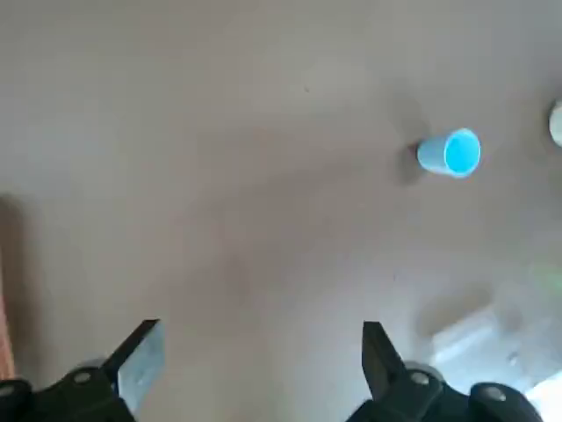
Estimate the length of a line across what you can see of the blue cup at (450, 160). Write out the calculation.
Real size ≈ 7.3 cm
Opposite edges: (444, 135), (455, 177)
Apparent size = √((455 - 444)² + (177 - 135)²) = 43 px
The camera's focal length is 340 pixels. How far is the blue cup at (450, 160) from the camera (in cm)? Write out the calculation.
Depth = focal length · real size / apparent size = 340 · 7.3 / 43 = 57.7 cm
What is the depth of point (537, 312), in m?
0.871
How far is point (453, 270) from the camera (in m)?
0.741
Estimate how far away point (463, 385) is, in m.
0.825
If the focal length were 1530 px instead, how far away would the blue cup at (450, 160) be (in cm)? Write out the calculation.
Depth = focal length · real size / apparent size = 1530 · 7.3 / 43 = 259.7 cm
